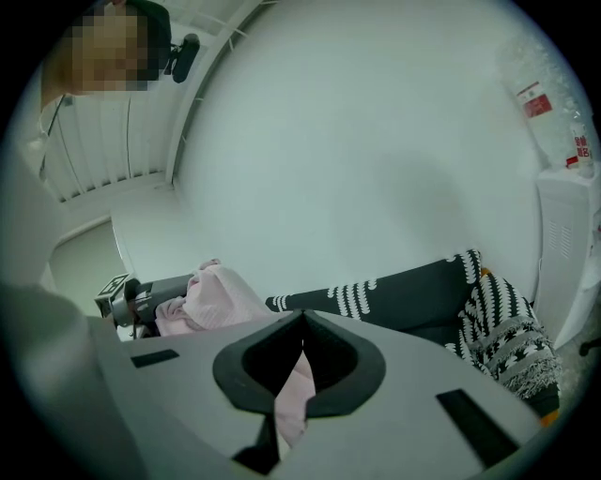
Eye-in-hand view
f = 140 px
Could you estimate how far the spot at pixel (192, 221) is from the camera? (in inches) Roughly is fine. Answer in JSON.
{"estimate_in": 72}
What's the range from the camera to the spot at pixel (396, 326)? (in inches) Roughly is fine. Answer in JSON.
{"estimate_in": 23}
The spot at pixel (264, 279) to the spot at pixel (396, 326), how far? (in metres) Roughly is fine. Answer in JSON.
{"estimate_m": 1.04}
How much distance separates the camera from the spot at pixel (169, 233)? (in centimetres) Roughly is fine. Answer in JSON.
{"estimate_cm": 155}
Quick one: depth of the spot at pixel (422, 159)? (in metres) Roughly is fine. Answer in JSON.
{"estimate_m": 0.41}
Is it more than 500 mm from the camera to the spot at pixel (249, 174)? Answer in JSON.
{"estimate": true}
